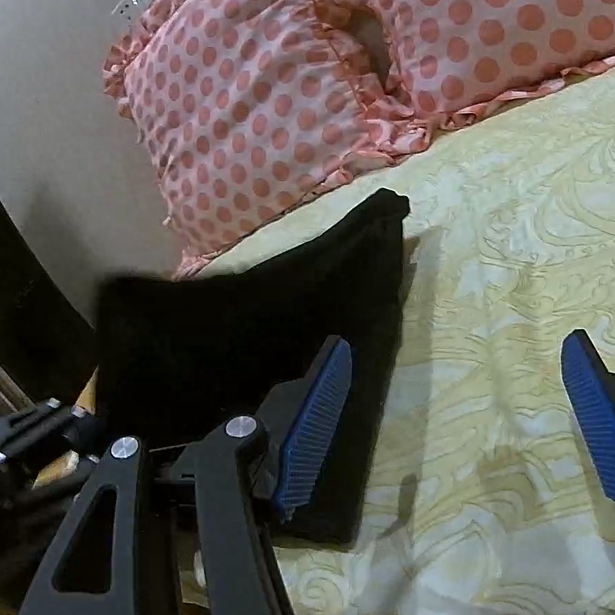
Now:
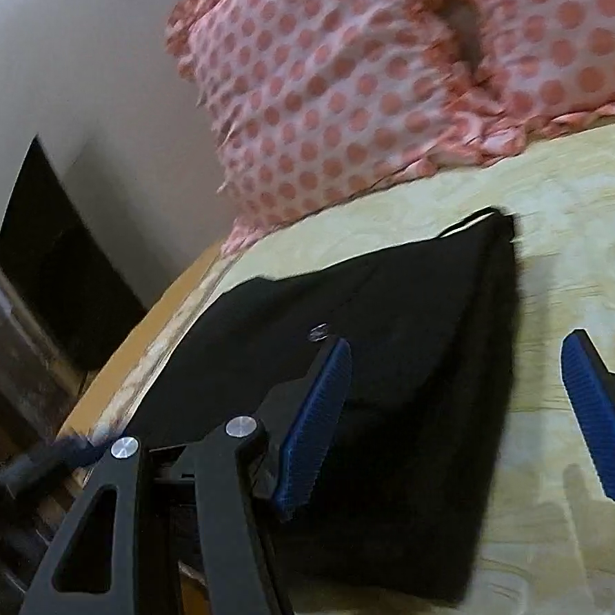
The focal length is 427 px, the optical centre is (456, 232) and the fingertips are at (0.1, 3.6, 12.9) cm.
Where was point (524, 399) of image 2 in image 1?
[409, 355]
